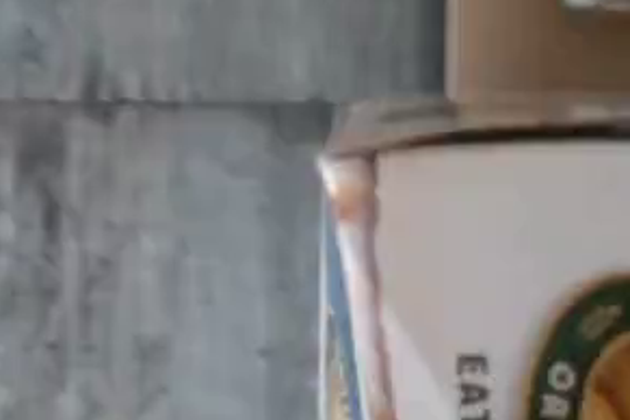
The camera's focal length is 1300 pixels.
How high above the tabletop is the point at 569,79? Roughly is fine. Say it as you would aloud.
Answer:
Zero millimetres
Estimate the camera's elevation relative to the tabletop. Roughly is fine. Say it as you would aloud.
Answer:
Three hundred forty-eight millimetres
